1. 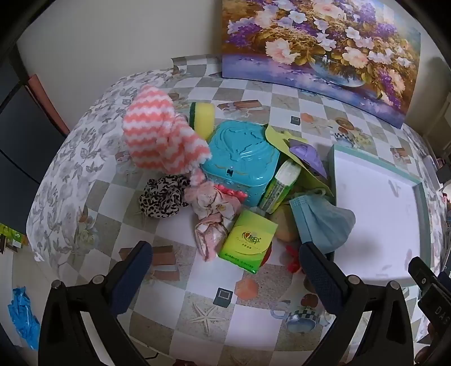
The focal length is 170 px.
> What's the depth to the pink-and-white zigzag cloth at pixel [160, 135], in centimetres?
17.5 cm
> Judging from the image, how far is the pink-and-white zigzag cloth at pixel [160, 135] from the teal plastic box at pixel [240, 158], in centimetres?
9.0 cm
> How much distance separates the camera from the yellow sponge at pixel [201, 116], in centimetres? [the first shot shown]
18.6 cm
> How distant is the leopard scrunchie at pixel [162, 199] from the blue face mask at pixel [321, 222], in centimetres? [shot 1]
20.6 cm
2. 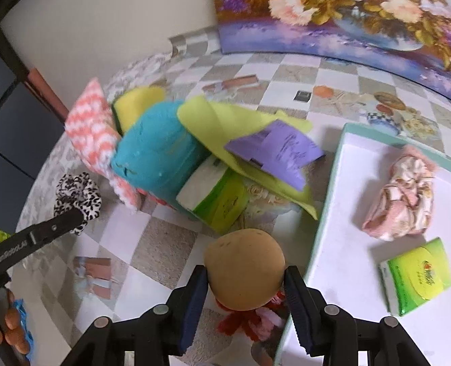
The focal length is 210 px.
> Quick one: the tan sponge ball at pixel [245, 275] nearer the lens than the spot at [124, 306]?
yes
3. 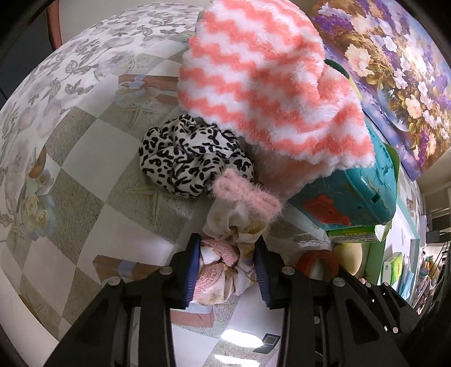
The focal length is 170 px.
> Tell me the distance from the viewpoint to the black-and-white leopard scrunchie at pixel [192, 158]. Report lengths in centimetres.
11.5 cm
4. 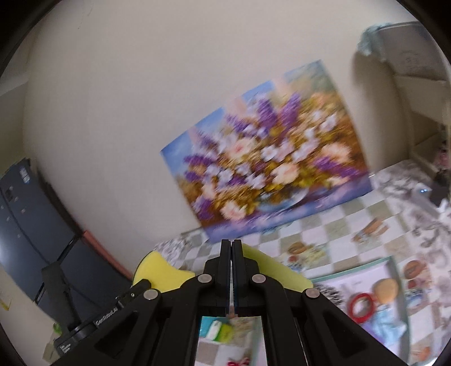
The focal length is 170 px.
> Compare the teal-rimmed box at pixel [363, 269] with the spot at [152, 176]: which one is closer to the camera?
the teal-rimmed box at pixel [363, 269]
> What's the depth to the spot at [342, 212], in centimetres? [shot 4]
40.1 cm
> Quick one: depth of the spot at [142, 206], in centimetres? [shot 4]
80.4 cm
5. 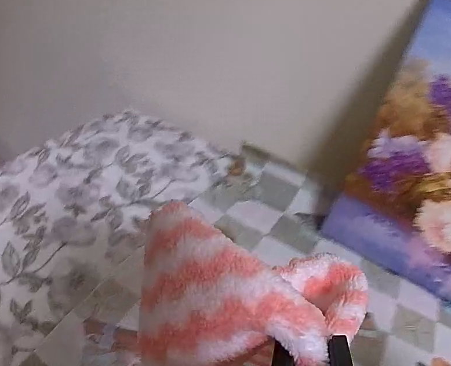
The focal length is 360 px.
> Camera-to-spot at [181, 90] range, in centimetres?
67.6 cm
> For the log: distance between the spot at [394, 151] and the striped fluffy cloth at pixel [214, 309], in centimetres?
41.3 cm
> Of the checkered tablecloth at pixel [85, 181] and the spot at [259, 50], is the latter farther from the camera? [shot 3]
no
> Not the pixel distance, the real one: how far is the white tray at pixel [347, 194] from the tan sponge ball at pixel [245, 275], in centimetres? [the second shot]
12.7 cm
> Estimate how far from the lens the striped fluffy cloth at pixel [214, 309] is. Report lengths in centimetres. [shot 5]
10.2 cm
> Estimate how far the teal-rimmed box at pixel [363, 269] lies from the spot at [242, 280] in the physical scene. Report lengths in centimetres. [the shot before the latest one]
32.9 cm
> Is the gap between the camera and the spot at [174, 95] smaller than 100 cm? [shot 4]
yes
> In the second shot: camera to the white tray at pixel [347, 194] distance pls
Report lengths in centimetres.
16.7 cm
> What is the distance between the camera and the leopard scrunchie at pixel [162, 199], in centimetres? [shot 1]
22.6 cm
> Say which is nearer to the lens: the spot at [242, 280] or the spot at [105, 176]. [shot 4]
the spot at [242, 280]
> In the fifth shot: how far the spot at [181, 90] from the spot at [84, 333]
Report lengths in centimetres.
48.7 cm
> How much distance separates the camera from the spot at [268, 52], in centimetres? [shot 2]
34.9 cm
